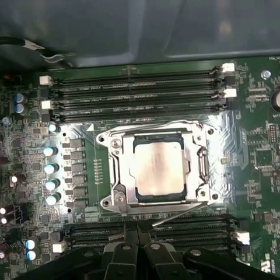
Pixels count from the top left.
Operator: Which of the cpu cover near (115, 169) and point (108, 36) is at the greater distance from the camera?
Robot: the cpu cover near (115, 169)
Operator: Which of point (212, 73) and point (182, 261) is at the greater distance from the camera?
Robot: point (212, 73)
Operator: How far from the camera would you say point (24, 202) is?
Robot: 19.2 cm
Operator: Q: distance between the cpu cover near (115, 169) and point (182, 261)?
Robot: 10.2 cm
Operator: depth from camera for point (50, 129)
Robot: 18.7 cm
Operator: How much distance separates the camera from point (175, 192)?
Robot: 19.5 cm
Operator: Does the gap between the lens and point (235, 189) exceed 50 cm?
Robot: no
